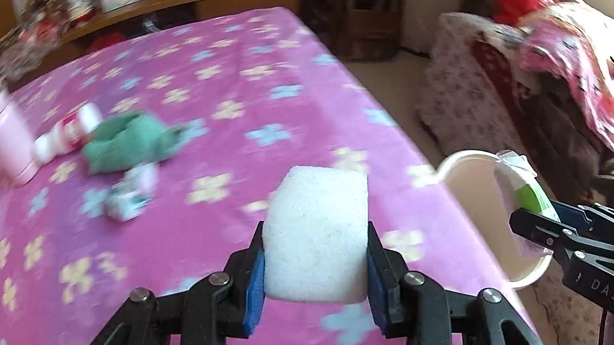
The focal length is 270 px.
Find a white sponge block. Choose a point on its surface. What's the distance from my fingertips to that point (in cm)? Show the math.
Where the fingertips would meet: pixel (312, 230), depth: about 13.1 cm
White sponge block: pixel (316, 222), depth: about 10.3 cm
Ahead = object depth - fingertip depth = 10.3 - 13.1 = -2.8 cm
Right of the fingertips: about 0.2 cm
Down from the fingertips: about -1.1 cm
Distance = sqrt(ahead^2 + right^2 + down^2) = sqrt((-2.8)^2 + 0.2^2 + (-1.1)^2) = 3.0 cm
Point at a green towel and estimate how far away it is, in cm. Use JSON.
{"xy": [130, 139], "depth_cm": 22.2}
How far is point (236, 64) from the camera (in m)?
0.407
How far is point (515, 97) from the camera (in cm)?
54.3
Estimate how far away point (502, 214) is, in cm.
45.0
